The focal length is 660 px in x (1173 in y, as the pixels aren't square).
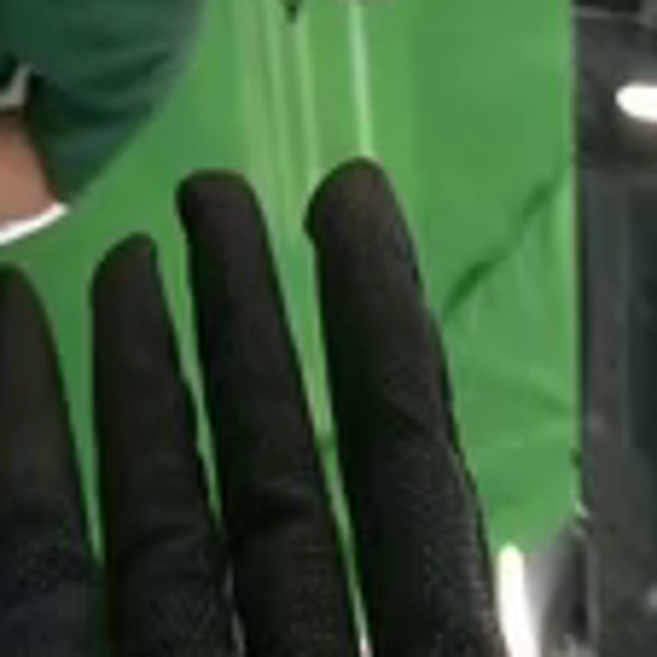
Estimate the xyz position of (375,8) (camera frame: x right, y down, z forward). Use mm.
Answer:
(97, -398, 1482)

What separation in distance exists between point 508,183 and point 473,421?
1.048ft

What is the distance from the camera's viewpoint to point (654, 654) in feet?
10.691

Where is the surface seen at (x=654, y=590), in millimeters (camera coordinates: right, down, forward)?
(1430, 656, 3085)

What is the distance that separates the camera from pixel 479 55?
5.030 feet

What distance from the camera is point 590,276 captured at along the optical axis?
3.186m

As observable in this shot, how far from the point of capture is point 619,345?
119.30 inches

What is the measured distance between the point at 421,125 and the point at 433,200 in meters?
0.100

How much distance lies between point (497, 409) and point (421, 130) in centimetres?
41.1

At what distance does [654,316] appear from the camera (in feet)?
9.209

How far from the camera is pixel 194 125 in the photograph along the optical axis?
140.6cm

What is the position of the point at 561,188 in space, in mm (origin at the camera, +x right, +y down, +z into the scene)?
(528, -181, 1591)

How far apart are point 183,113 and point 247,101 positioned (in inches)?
5.55

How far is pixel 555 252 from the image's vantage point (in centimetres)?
160.4

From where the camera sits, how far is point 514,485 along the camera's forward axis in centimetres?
162.2

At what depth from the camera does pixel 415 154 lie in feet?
5.020
